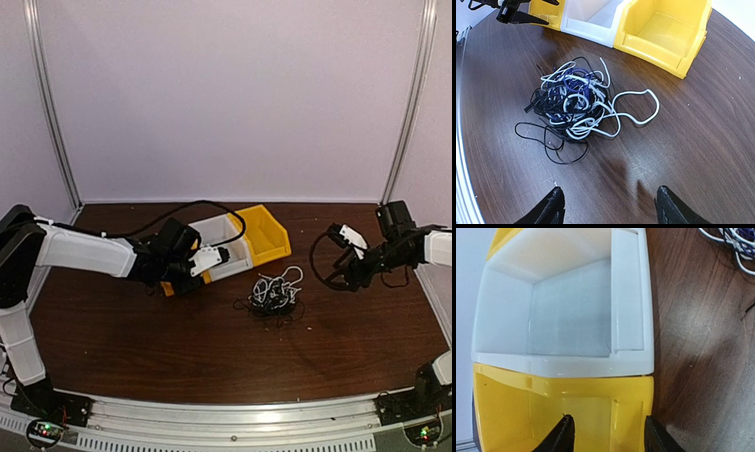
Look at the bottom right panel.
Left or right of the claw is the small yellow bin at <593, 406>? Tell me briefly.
Left, judging by the image.
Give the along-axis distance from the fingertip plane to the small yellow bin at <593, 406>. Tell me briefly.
About 5.0 centimetres along the axis.
